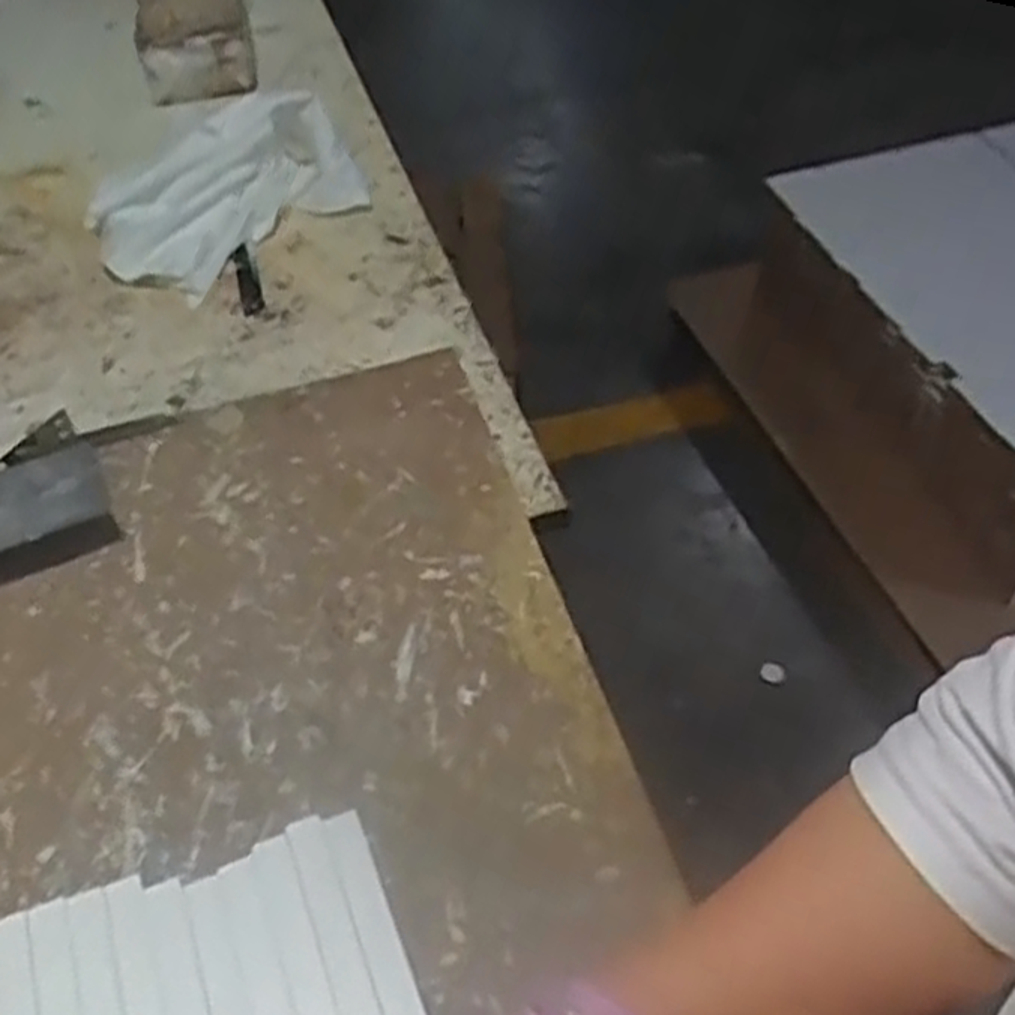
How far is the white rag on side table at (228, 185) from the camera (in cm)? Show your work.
Edges: (103, 266), (337, 132)
Real size ~ 21.8 cm
Size in the image = sqrt((337 - 103)**2 + (266 - 132)**2) = 270 px
Focal length ~ 1080 px
Depth = focal length * real size / size in the image = 1080 * 21.8 / 270 = 87.2 cm
